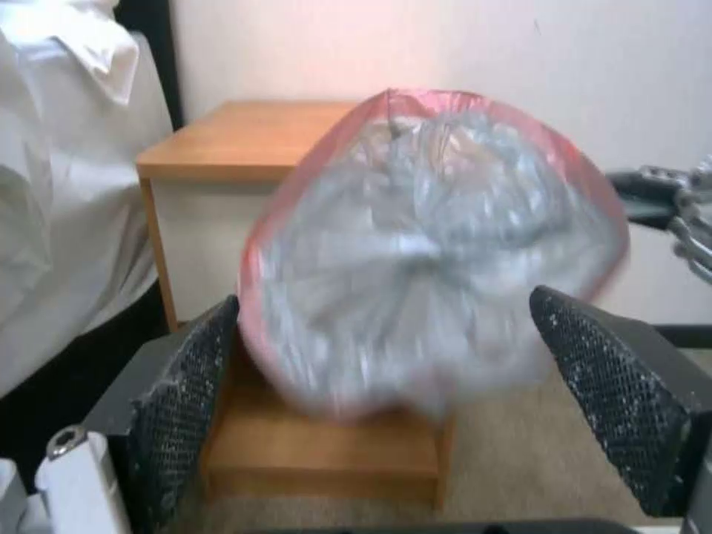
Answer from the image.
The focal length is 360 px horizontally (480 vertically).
distance between the spot at pixel column 37, row 262 and the spot at pixel column 57, row 137 (mm) ... 165
excess range of the spot at pixel column 518, row 44 relative to the spot at pixel column 37, row 262 (mm) ... 367
viewer distance to the spot at pixel column 345, row 483 (mm) ... 613
the spot at pixel column 57, row 137 vs the spot at pixel column 50, row 260 depth delta (mm) ... 92
Euclidean the spot at pixel column 518, row 44–the spot at pixel column 683, row 478 (mm) ... 723
